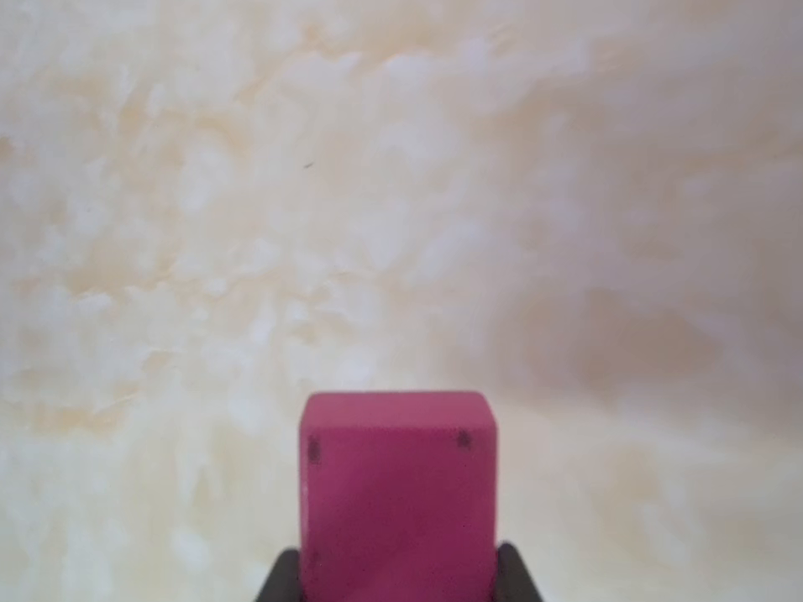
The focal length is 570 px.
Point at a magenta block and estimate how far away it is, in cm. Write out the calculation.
Location: (397, 452)
Edges: (301, 577), (494, 577)
Apparent span = 494 - 301 = 193 px
Physical span ~ 2.7 cm
Depth = focal length * physical span / apparent span = 570 * 2.7 / 193 = 8.0 cm
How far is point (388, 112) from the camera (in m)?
0.18
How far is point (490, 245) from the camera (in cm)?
16.4
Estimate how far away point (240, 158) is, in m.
0.20
